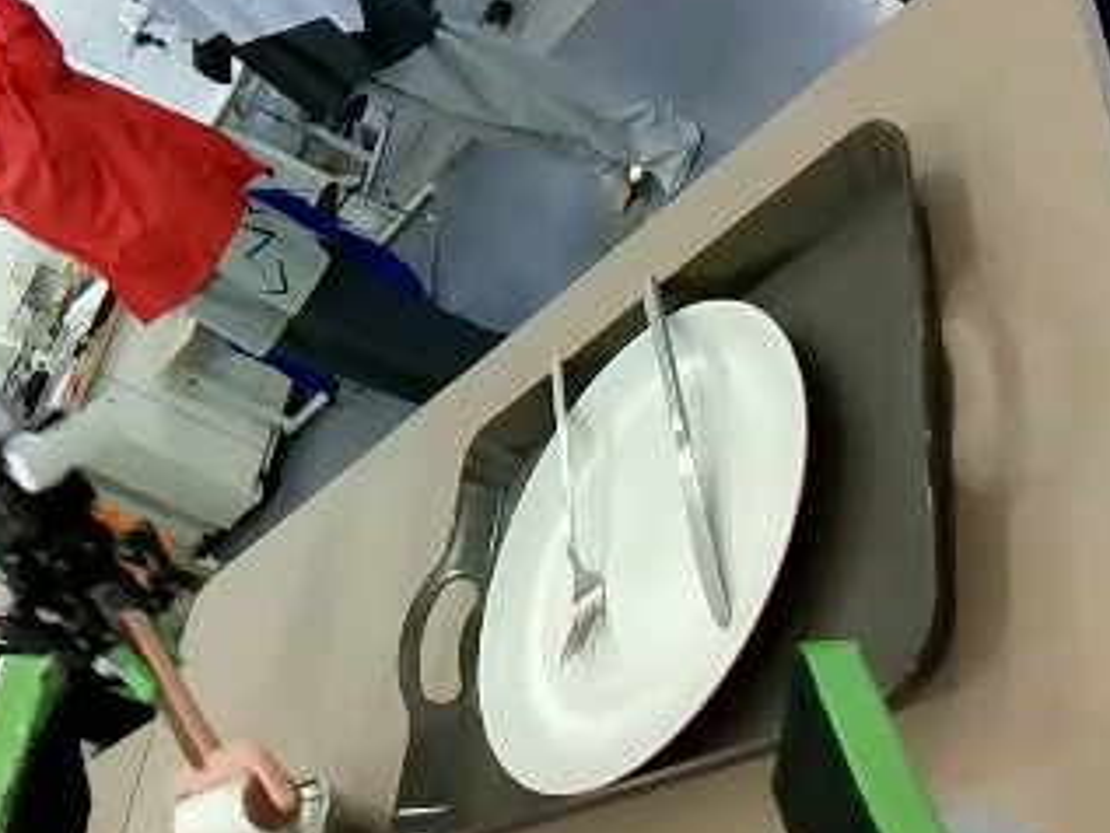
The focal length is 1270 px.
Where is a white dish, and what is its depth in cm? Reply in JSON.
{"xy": [576, 722], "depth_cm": 58.5}
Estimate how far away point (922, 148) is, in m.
0.577
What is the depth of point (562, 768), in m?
0.568
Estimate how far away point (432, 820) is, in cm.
68.2
